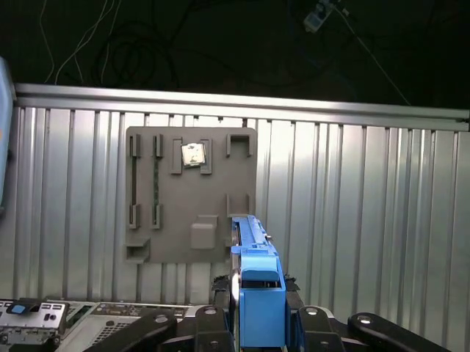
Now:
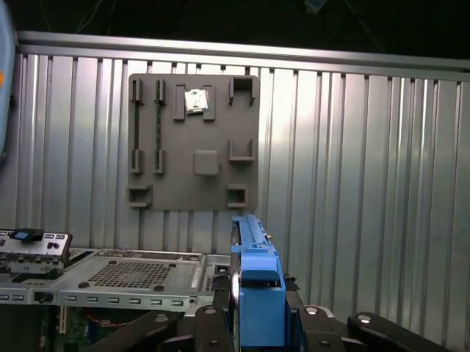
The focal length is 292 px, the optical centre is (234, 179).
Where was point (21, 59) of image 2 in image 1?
[19, 112]
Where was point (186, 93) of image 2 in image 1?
[184, 147]
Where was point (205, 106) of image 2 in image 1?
[203, 161]
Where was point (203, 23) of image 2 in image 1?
[202, 42]
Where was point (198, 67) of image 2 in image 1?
[196, 118]
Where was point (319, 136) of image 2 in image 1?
[317, 186]
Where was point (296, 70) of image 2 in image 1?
[293, 121]
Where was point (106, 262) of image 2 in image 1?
[104, 323]
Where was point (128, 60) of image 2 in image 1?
[126, 112]
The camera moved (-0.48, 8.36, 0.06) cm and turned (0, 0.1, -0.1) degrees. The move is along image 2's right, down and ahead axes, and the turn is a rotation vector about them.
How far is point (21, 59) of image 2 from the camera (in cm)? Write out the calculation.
In image 1: (19, 112)
Lens distortion: small
With the camera's turn undone = (19, 112) rotated by (0, -0.1, 0.1) degrees = (18, 112)
Disparity in y = 112 - 59 = 53 px
Pixels from centre = 112 - 179 = -67 px
Depth = (focal length × move down - pixels from centre × move ahead) / disparity = (292 × 8.36 - (-67) × 0.06) / 53 = (2441.12 - (-4.02)) / 53 = 2445.14 / 53 = 46.1 cm
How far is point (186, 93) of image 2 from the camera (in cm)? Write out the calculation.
In image 1: (184, 147)
Lens distortion: small
With the camera's turn undone = (184, 147) rotated by (0, -0.1, 0.1) degrees = (184, 147)
Disparity in y = 147 - 93 = 54 px
Pixels from centre = 147 - 179 = -32 px
Depth = (focal length × move down - pixels from centre × move ahead) / disparity = (292 × 8.36 - (-32) × 0.06) / 54 = (2441.12 - (-1.92)) / 54 = 2443.04 / 54 = 45.2 cm
